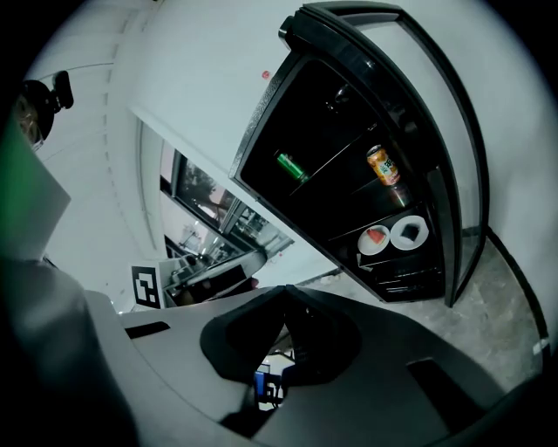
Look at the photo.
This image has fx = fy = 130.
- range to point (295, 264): 45.6 in
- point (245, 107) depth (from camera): 18.4 in
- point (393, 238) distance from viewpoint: 15.9 in
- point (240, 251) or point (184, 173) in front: point (184, 173)
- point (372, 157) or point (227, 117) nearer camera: point (372, 157)
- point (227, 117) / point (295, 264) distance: 45.6 in
